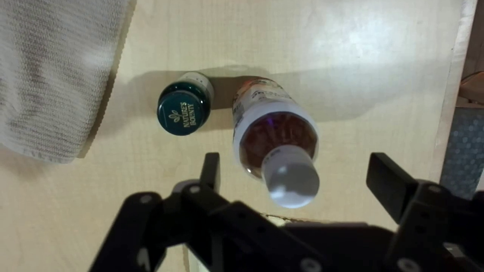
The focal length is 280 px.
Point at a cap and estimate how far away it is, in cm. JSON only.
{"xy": [289, 175], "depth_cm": 15.6}
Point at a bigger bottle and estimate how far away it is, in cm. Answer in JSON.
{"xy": [274, 125], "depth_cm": 19.2}
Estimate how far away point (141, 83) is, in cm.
33.6
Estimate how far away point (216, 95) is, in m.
0.346
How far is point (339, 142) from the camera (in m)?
0.376
